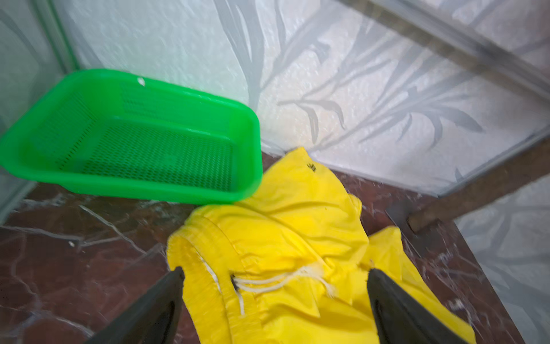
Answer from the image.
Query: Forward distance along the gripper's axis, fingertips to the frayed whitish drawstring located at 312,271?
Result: around 17.2 cm
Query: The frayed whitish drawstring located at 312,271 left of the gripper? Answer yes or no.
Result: no
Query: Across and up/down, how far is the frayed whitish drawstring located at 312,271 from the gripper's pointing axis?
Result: 7.1 cm to the right, 22.2 cm down
